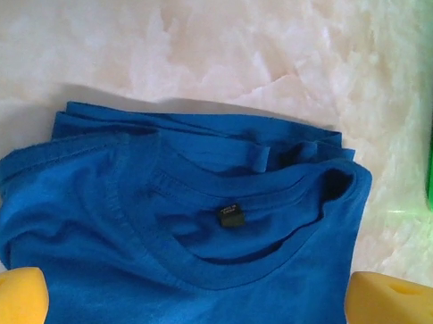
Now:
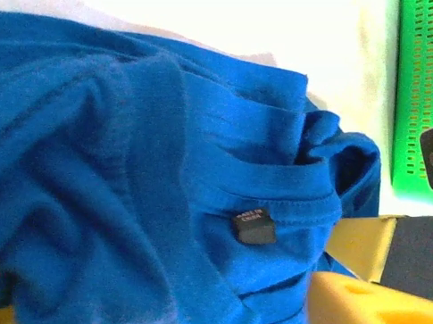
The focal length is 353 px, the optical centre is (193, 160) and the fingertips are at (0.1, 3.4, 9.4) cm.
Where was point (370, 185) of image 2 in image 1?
[353, 198]
